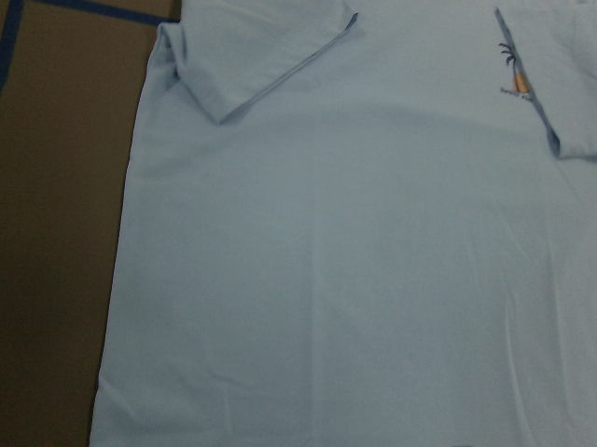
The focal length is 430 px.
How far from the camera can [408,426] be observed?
1.063 feet

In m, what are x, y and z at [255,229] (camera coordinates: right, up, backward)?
(-0.033, -0.003, -0.329)

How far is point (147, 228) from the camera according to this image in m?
0.306

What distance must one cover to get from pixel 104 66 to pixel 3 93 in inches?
2.80

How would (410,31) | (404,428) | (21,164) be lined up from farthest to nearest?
(410,31) → (404,428) → (21,164)

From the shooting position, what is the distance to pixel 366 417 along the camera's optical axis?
1.036 feet

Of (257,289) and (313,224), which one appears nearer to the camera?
(257,289)

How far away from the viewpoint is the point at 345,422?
1.017 ft

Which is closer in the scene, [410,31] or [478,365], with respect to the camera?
[478,365]

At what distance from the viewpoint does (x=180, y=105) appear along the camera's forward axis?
339mm

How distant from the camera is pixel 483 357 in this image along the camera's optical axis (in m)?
0.362

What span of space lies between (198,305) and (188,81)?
0.176m

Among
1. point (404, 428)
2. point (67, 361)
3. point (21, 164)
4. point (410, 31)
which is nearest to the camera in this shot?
point (67, 361)

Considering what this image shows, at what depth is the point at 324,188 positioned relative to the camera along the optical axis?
0.357 meters

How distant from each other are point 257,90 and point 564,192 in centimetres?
32.4

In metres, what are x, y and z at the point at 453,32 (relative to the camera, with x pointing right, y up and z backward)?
(0.165, 0.207, -0.461)

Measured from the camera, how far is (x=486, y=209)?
40.4 cm

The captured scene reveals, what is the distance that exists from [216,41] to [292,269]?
199mm

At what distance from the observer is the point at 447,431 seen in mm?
333

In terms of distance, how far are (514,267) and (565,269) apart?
62 mm

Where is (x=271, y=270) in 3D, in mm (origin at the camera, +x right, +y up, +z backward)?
(-20, -33, -324)

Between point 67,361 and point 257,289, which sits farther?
point 257,289

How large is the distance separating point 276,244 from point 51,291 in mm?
154
